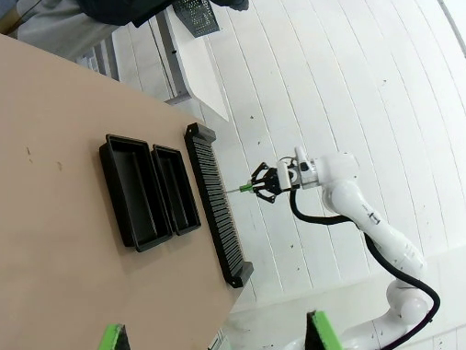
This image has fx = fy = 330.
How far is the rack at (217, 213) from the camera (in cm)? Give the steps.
Physical size ≈ 47.9 cm
Opposite edges: (195, 123), (241, 286)
Apparent size = √((241 − 195)² + (286 − 123)²) = 169 px
Depth = focal length × physical size ÷ apparent size = 330 × 47.9 ÷ 169 = 93.5 cm
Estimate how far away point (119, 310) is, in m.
0.444
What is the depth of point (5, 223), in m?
0.291
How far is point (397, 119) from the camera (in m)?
1.839
